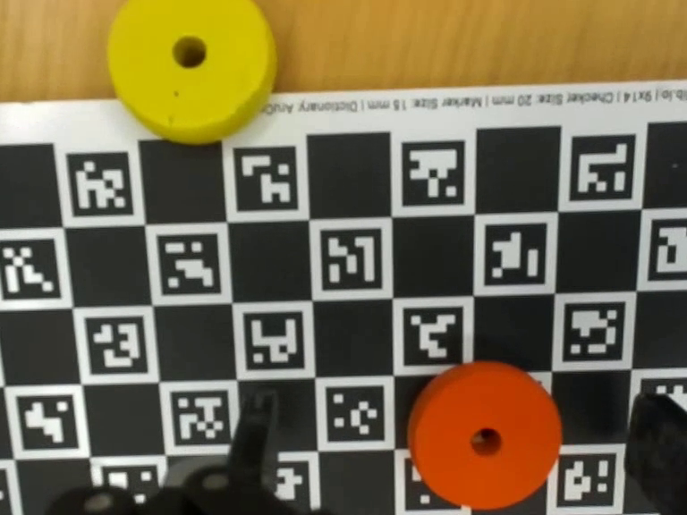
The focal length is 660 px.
**Question:** To grasp the orange coin, what opening width is needed?
**Answer:** About 3.7 cm across.

